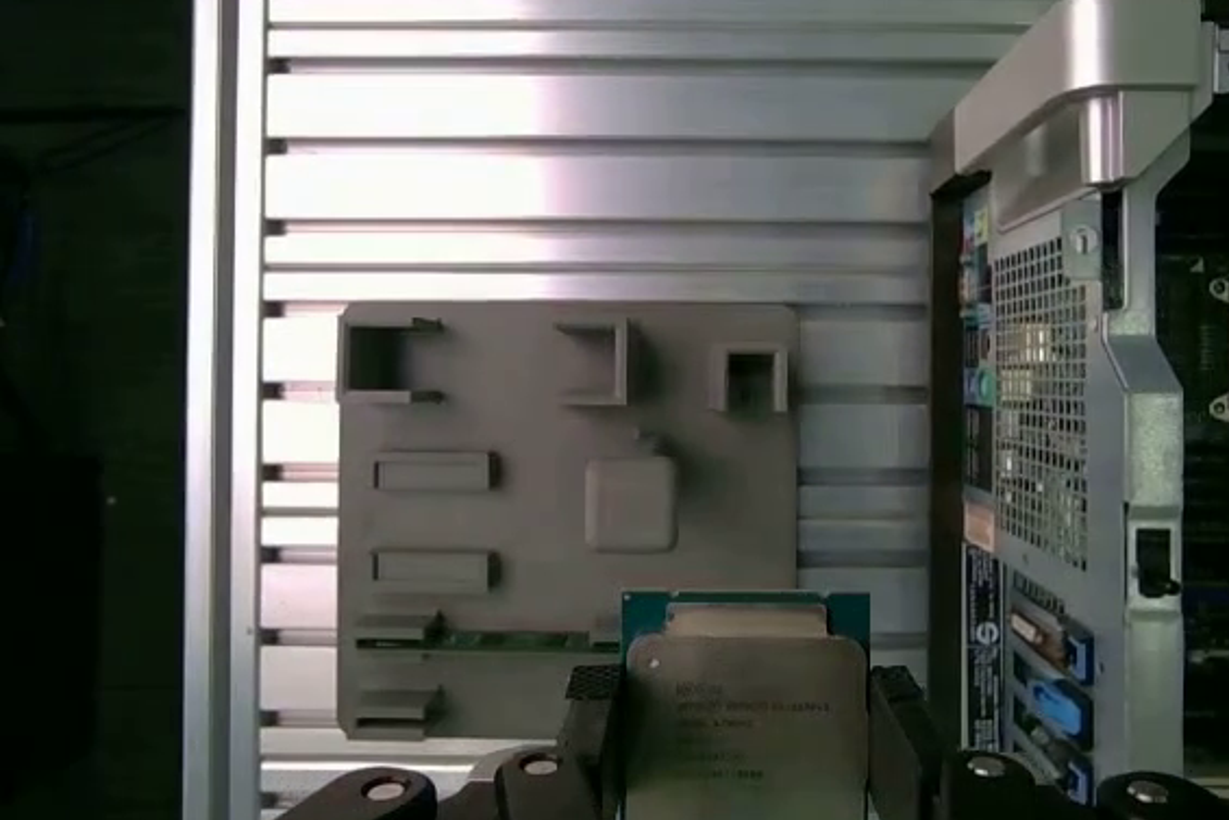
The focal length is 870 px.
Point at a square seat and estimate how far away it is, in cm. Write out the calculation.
Pixel: (627, 499)
Endpoints: (630, 457), (630, 553)
Size in the image = 553 - 457 = 96 px
True size ~ 3.0 cm
Distance from the camera = focal length * true size / size in the image = 870 * 3.0 / 96 = 27.2 cm
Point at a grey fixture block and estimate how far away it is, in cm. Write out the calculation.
Pixel: (564, 481)
Endpoints: (340, 520), (797, 520)
Size in the image = 797 - 340 = 457 px
True size ~ 21.7 cm
Distance from the camera = focal length * true size / size in the image = 870 * 21.7 / 457 = 41.3 cm
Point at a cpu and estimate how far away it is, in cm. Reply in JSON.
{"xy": [736, 736], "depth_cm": 15.0}
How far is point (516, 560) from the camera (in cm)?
41.0
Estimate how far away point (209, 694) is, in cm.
41.5
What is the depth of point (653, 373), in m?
0.412
